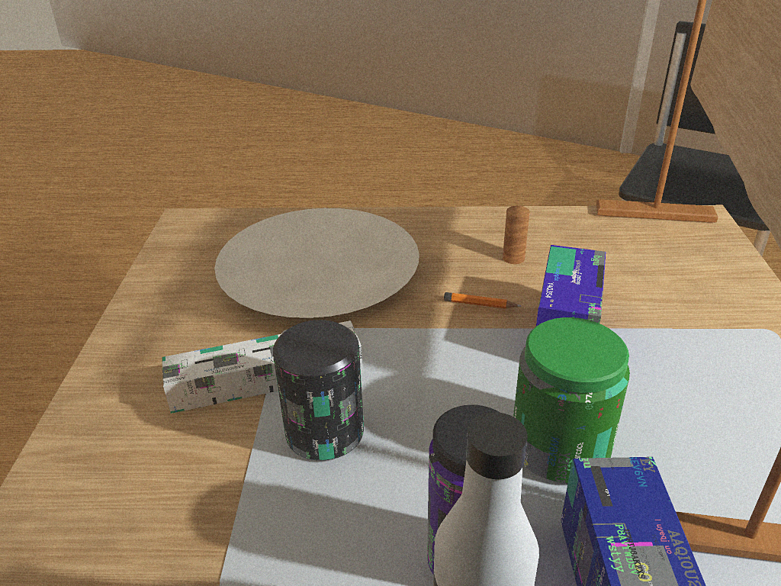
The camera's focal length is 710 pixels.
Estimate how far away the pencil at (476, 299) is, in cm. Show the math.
True size ≈ 9.0 cm
Edge pixels: (444, 296), (520, 305)
Size in the image = sqrt((520 - 444)^2 + (305 - 296)^2) = 77 px
Depth = focal length * true size / size in the image = 710 * 9.0 / 77 = 83.0 cm
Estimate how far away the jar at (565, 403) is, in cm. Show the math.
True size ≈ 14.1 cm
Edge pixels: (548, 479), (585, 319)
Size in the image = sqrt((585 - 548)^2 + (479 - 319)^2) = 164 px
Depth = focal length * true size / size in the image = 710 * 14.1 / 164 = 61.0 cm
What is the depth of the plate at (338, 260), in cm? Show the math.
True size ≈ 25.4 cm
Edge pixels: (215, 271), (419, 254)
Size in the image = sqrt((419 - 215)^2 + (271 - 254)^2) = 205 px
Depth = focal length * true size / size in the image = 710 * 25.4 / 205 = 88.0 cm
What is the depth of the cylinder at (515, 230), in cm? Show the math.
True size ≈ 7.4 cm
Edge pixels: (512, 263), (518, 206)
Size in the image = sqrt((518 - 512)^2 + (263 - 206)^2) = 57 px
Depth = focal length * true size / size in the image = 710 * 7.4 / 57 = 92.2 cm
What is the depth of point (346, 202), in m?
3.037
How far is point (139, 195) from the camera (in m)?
3.128
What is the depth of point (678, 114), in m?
0.912
